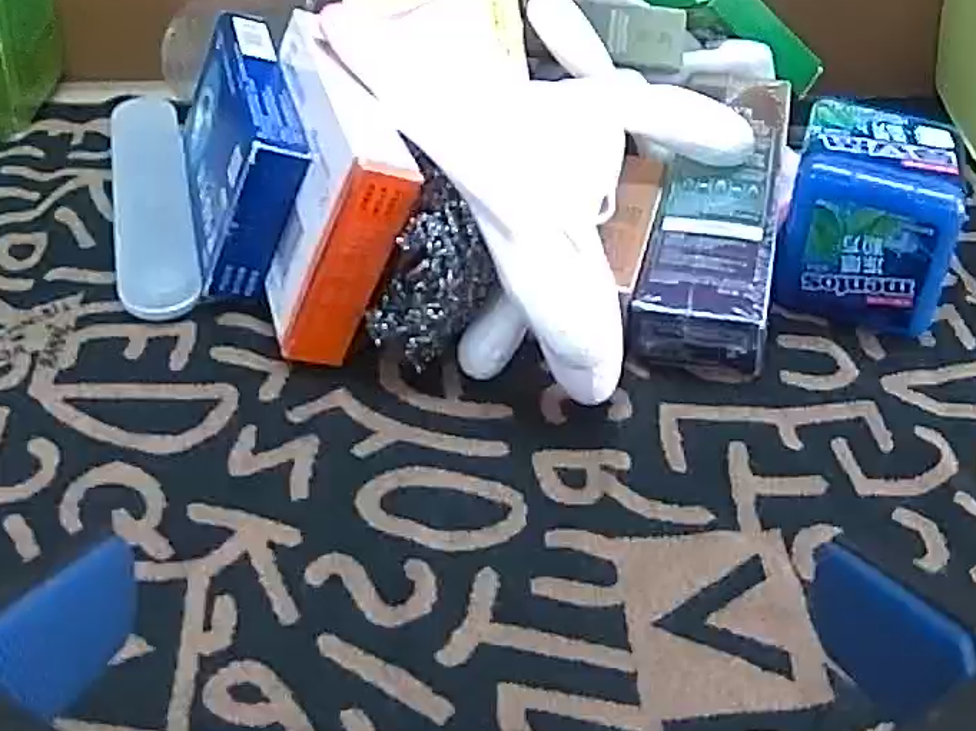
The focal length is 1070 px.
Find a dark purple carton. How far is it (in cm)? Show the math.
Pixel: (711, 248)
Edges: (655, 217), (774, 229)
Apparent size = sqrt((774 - 655)**2 + (229 - 217)**2) = 120 px
Actual size ~ 3.9 cm
Distance = focal length * actual size / apparent size = 1070 * 3.9 / 120 = 34.8 cm
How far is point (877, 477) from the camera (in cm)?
27.9
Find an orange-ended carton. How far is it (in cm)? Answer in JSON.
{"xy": [332, 269], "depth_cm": 29.6}
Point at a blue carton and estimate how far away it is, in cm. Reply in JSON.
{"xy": [246, 155], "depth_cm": 31.2}
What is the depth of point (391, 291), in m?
0.30
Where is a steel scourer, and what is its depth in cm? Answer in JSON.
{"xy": [432, 269], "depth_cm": 29.5}
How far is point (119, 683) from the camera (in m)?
0.22
